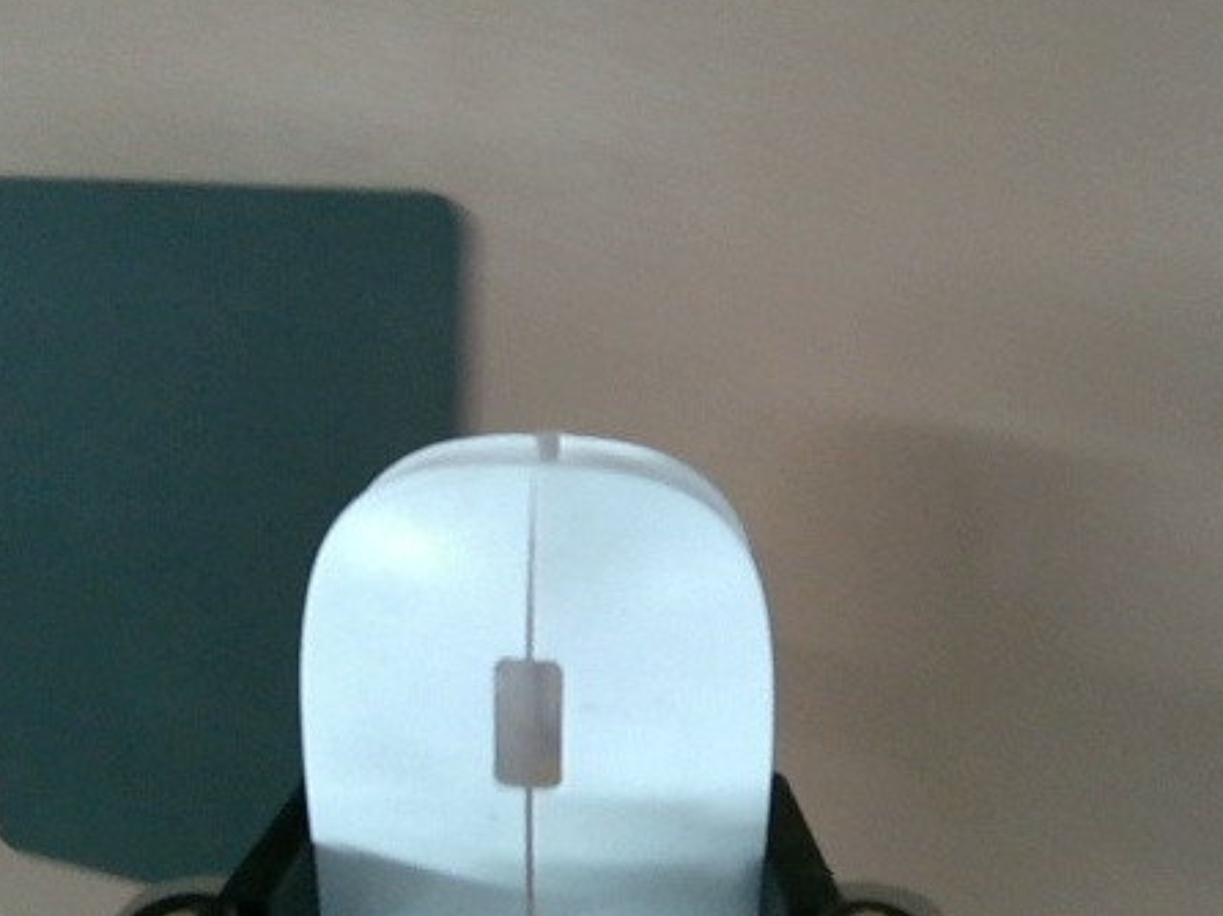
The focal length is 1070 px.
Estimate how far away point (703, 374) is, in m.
0.237
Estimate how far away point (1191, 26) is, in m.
0.197
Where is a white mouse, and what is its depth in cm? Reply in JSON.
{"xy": [538, 656], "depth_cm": 13.2}
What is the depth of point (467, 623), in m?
0.132
